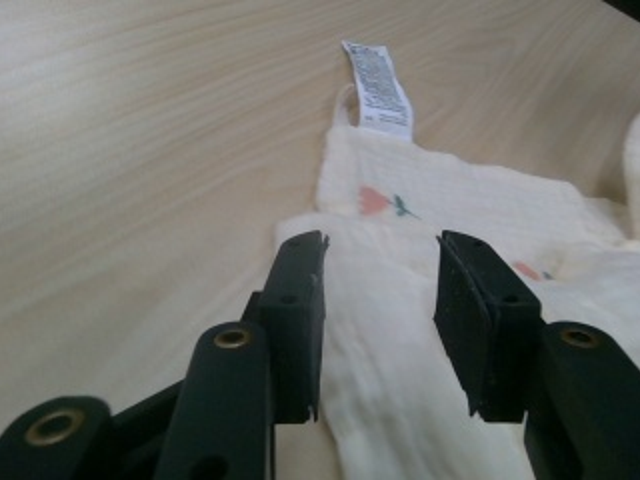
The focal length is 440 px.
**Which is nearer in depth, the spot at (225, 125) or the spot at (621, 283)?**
spot at (621, 283)

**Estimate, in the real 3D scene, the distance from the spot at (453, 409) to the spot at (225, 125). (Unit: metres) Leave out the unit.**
0.157

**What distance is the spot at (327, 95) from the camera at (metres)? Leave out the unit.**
0.239

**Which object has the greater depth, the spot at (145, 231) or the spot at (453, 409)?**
spot at (145, 231)

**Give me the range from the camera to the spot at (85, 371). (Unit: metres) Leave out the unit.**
0.137

